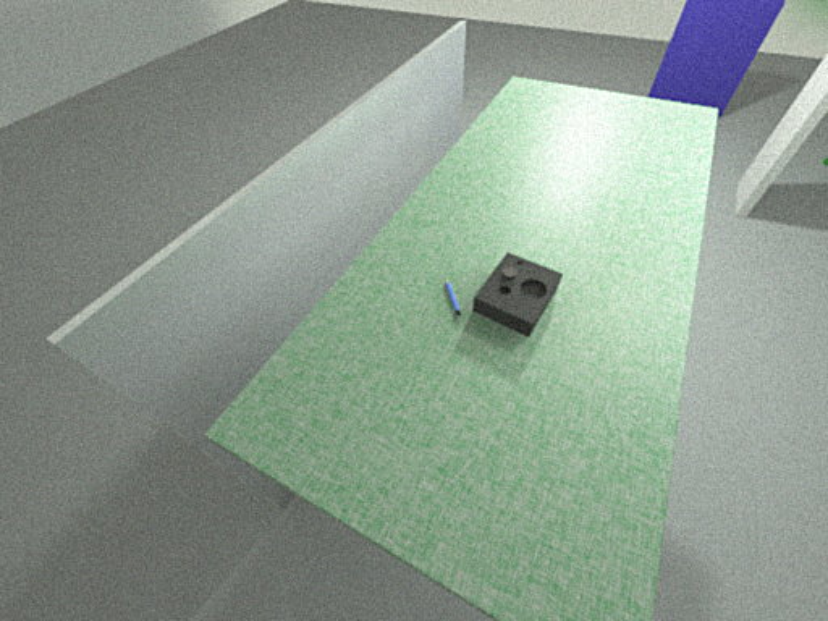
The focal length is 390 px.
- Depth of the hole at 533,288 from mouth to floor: 1.3 centimetres
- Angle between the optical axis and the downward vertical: 38°
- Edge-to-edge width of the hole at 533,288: 4.6 centimetres
